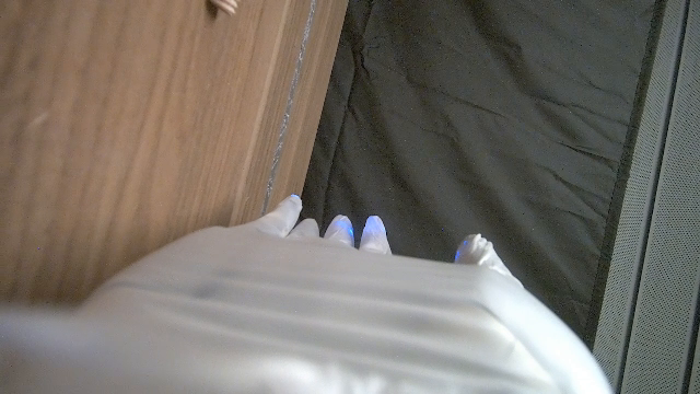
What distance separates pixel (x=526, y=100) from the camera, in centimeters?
61.6 cm
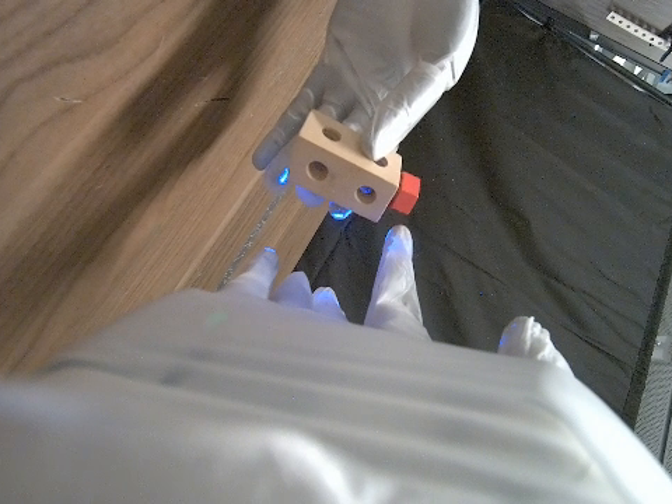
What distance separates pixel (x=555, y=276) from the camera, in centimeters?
70.7 cm
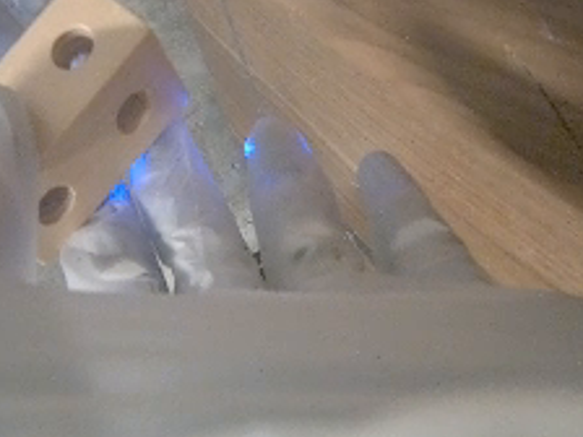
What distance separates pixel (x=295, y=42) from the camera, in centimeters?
37.8 cm
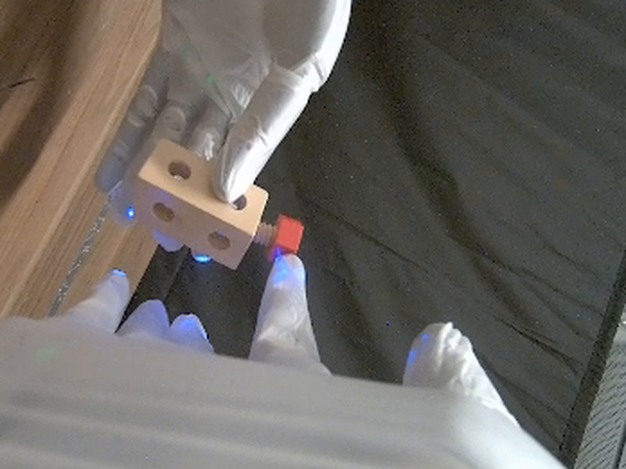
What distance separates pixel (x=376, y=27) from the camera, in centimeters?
87.3 cm
